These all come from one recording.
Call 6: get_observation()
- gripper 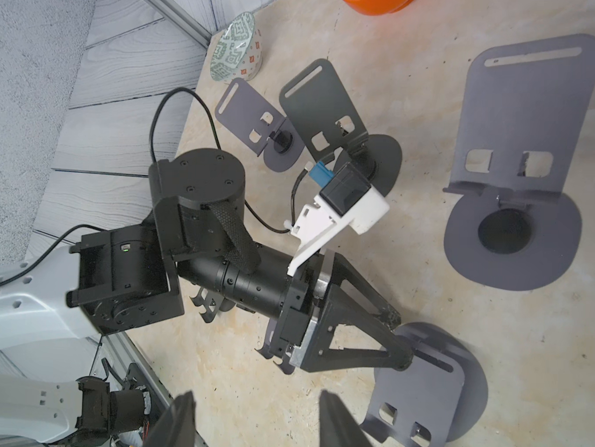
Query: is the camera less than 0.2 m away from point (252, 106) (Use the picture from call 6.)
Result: No
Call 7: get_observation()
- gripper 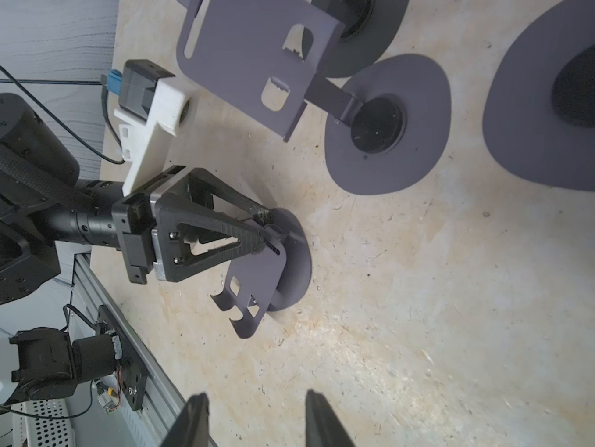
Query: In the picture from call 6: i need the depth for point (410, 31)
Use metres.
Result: About 0.368 m
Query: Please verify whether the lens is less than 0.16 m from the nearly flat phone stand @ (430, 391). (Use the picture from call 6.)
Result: No
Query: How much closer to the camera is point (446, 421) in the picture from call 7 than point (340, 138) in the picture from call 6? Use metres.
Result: 0.128 m
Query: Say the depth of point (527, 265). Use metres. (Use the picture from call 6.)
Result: About 0.249 m
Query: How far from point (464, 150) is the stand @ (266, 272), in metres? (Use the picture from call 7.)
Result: About 0.153 m
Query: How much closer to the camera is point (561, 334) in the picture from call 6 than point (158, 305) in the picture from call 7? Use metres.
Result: 0.153 m
